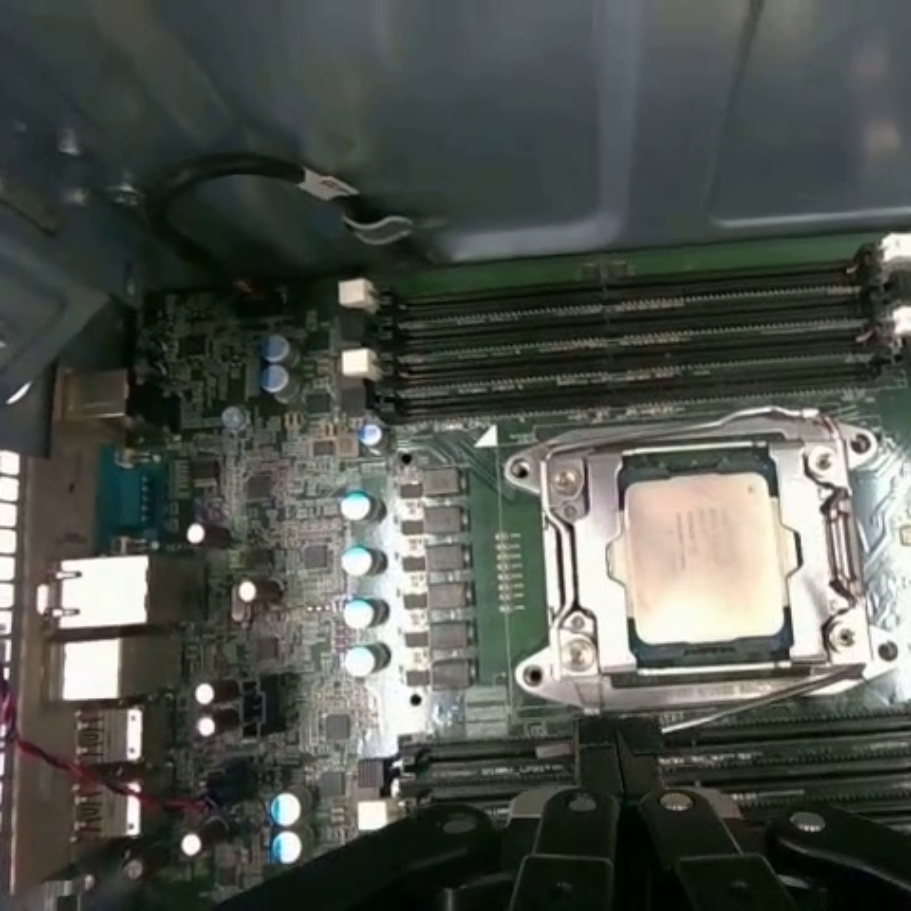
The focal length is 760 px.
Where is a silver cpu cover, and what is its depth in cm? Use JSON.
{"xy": [727, 558], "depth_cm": 19.7}
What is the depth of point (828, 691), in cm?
19.7
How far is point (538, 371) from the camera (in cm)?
21.4
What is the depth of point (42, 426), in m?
0.186
